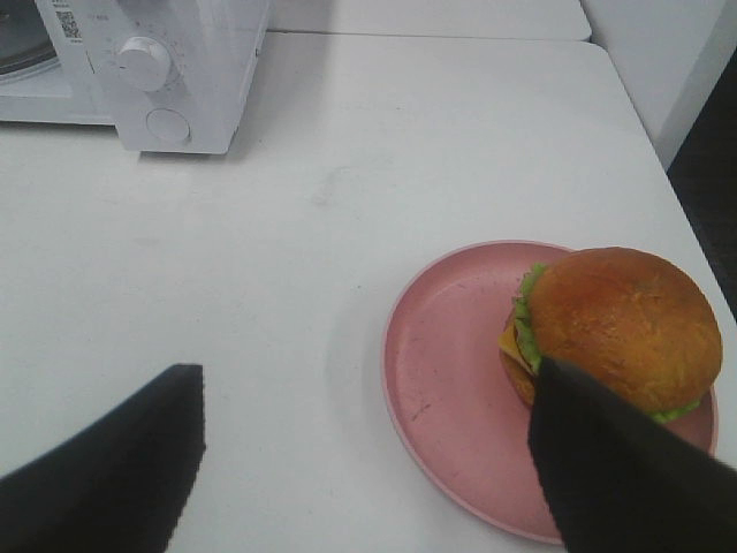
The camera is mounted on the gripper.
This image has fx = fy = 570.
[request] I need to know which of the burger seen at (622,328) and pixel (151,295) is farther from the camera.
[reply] Pixel (151,295) is further.
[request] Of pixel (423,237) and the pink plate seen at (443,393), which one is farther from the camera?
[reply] I'd go with pixel (423,237).
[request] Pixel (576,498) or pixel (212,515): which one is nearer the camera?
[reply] pixel (576,498)
